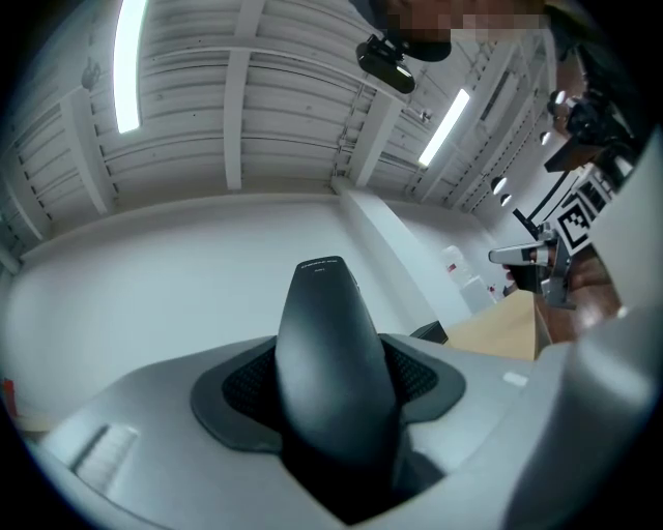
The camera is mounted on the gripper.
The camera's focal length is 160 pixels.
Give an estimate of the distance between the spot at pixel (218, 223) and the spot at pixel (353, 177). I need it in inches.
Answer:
70.6 inches
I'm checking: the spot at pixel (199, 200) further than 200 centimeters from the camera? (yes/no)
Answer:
No
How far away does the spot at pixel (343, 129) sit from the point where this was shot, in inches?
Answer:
62.6 inches
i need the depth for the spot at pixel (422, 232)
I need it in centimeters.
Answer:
233.8 centimeters
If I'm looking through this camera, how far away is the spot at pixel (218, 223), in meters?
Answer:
1.303 meters
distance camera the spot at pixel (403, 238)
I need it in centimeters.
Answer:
154.2 centimeters
